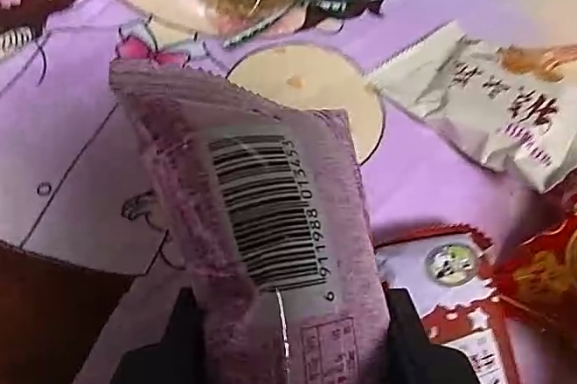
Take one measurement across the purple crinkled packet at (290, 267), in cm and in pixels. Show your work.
True size ≈ 3.7 cm
Edge pixels: (193, 290), (372, 249)
Apparent size = sqrt((372 - 193)^2 + (290 - 249)^2) = 184 px
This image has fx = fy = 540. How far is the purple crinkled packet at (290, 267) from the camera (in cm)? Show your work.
Depth = focal length * true size / apparent size = 540 * 3.7 / 184 = 10.9 cm
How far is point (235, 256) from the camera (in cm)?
10.1
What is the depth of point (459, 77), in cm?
20.8
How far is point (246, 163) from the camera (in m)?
0.11
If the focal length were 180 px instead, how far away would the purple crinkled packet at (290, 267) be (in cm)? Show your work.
Depth = focal length * true size / apparent size = 180 * 3.7 / 184 = 3.6 cm
